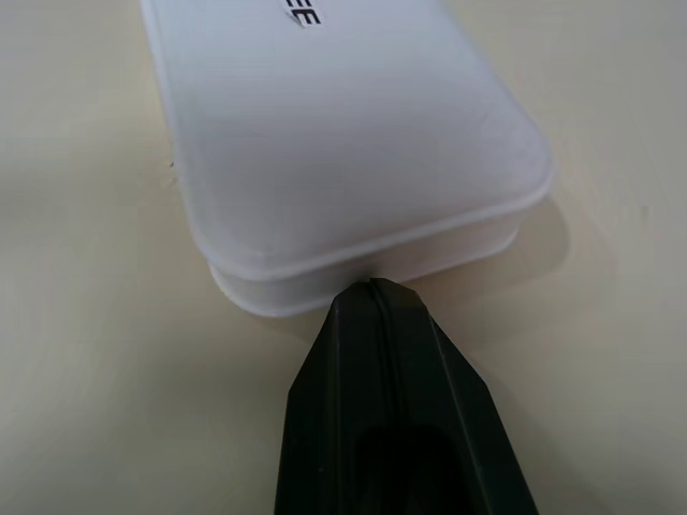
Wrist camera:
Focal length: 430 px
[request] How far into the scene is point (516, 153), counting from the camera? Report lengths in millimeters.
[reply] 90
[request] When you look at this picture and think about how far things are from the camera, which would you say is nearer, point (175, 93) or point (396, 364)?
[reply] point (396, 364)
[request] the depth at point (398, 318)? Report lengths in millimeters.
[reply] 69
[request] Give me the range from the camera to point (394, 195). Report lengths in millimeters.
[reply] 84
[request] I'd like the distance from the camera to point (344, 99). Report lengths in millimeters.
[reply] 98
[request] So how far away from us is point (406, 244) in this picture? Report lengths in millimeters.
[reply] 84
